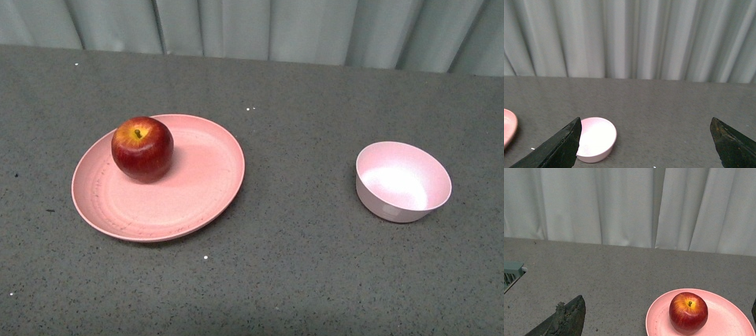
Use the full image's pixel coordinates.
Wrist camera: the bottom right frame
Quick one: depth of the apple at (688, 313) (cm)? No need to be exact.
The camera is 39 centimeters from the apple at (688, 313).
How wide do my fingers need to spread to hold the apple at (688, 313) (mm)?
Around 81 millimeters across.
